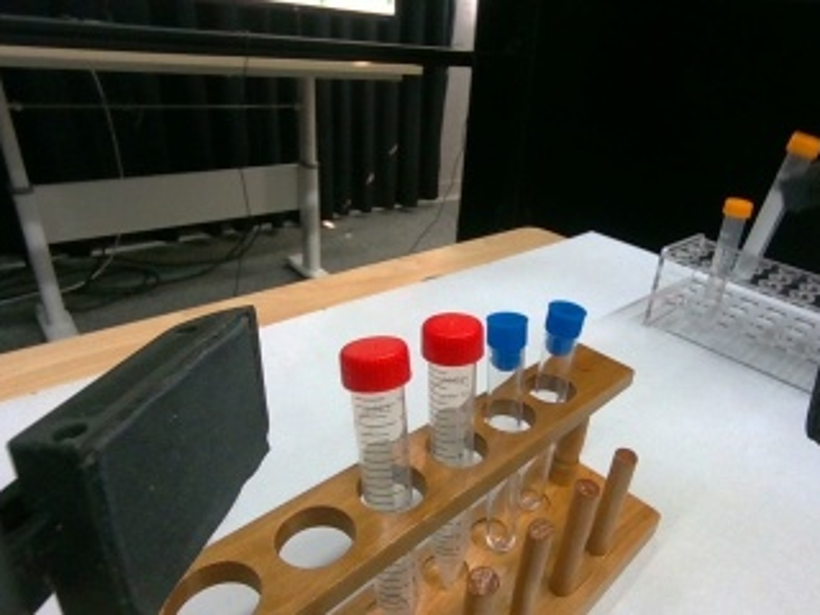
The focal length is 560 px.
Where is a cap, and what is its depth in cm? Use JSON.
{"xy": [452, 331], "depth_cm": 18.3}
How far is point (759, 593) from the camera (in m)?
0.263
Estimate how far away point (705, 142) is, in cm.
111.4
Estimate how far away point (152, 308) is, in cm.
164.3
